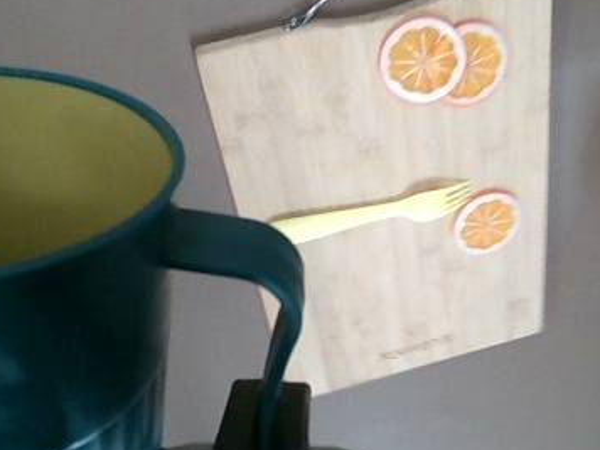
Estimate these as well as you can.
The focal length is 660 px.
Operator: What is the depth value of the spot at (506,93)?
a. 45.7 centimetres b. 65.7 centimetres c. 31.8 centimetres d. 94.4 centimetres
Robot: a. 45.7 centimetres
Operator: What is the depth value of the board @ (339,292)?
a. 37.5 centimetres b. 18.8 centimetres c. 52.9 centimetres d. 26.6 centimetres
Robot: c. 52.9 centimetres
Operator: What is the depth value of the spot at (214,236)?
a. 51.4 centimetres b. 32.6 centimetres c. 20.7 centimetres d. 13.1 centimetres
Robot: d. 13.1 centimetres
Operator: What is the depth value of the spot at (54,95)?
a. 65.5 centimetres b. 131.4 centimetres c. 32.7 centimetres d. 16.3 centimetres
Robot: d. 16.3 centimetres
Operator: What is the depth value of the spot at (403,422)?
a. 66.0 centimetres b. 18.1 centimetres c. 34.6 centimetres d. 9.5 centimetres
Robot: a. 66.0 centimetres
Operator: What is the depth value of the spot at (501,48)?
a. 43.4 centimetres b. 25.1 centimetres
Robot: a. 43.4 centimetres
